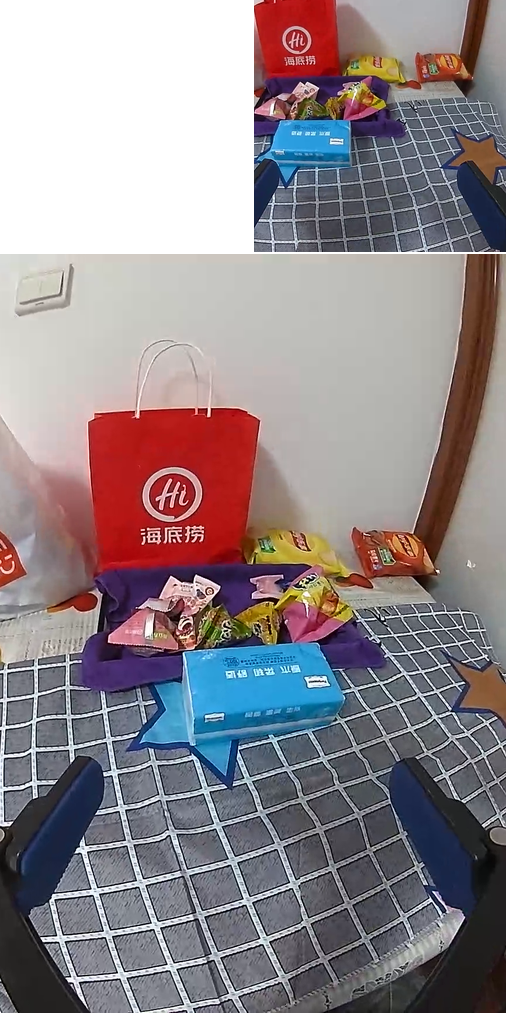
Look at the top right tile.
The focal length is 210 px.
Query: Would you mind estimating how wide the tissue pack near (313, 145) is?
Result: I'd estimate 9.4 cm.
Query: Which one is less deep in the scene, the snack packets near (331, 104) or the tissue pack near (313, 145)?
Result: The tissue pack sits closer.
